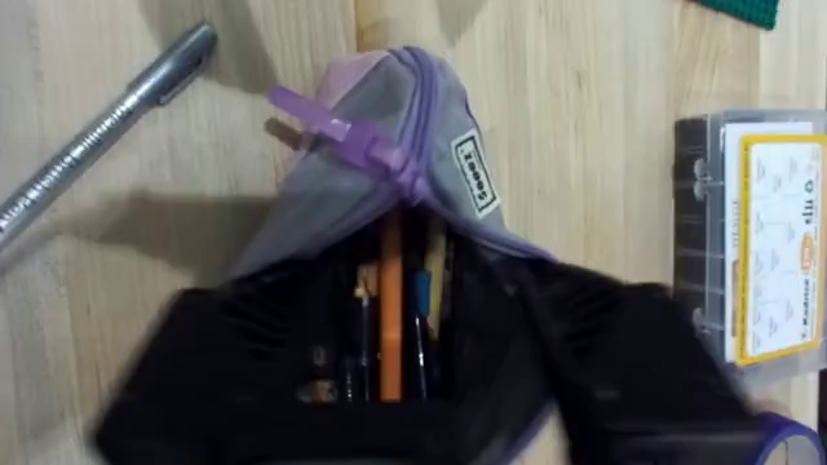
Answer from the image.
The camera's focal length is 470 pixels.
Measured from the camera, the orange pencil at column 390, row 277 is 8.7 inches away.
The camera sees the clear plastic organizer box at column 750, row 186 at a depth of 12.5 inches.
